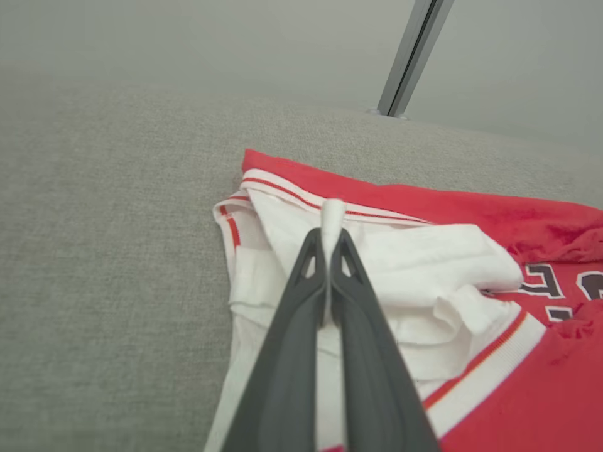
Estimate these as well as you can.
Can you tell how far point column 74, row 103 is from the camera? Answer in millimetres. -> 248 millimetres
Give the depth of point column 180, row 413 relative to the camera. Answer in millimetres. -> 117 millimetres
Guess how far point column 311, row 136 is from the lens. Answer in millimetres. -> 262 millimetres
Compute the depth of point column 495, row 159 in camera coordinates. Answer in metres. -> 0.293 metres
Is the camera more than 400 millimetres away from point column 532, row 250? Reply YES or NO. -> NO
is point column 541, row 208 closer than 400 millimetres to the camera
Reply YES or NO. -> YES
